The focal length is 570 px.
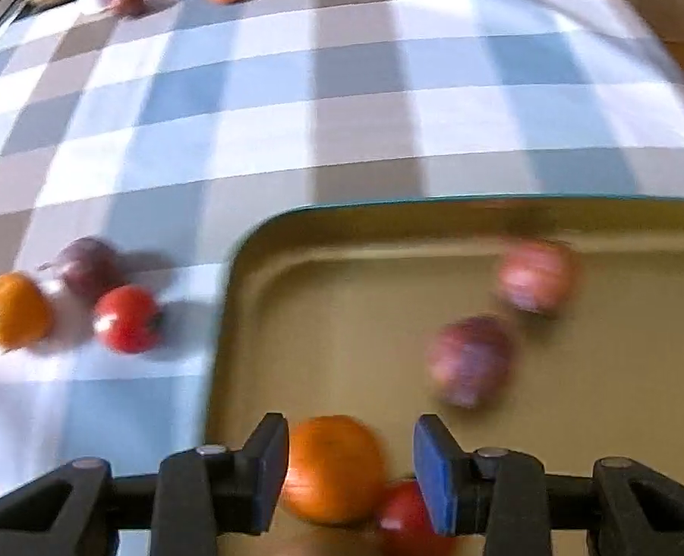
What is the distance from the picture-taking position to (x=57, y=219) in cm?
33.8

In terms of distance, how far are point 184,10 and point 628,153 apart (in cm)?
39.9

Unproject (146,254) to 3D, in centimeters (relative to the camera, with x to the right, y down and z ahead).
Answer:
(-11.2, -1.4, 31.1)

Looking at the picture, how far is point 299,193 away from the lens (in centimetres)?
32.3

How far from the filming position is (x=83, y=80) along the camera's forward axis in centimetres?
42.9

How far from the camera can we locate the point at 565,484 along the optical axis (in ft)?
0.285

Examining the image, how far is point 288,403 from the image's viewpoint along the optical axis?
0.818 feet

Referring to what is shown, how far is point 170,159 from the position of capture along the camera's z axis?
353 millimetres

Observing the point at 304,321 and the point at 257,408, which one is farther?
the point at 304,321

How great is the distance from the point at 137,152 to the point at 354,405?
0.234m

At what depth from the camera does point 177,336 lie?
27.8 cm

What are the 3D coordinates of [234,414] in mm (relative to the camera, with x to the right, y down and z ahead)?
(-48, 60, 243)

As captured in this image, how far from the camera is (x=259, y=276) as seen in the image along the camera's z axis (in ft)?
0.916

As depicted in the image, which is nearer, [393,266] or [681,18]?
[393,266]

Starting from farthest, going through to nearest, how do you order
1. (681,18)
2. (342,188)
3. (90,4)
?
(681,18)
(90,4)
(342,188)

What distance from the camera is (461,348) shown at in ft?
0.727

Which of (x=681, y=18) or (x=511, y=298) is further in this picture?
(x=681, y=18)

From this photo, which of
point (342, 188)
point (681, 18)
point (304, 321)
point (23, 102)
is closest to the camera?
point (304, 321)

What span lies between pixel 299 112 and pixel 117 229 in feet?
0.459

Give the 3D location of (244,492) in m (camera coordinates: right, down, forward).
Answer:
(-0.017, 0.037, 0.092)

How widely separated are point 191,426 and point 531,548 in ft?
0.697

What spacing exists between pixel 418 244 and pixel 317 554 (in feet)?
0.524

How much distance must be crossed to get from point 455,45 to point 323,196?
0.174 metres
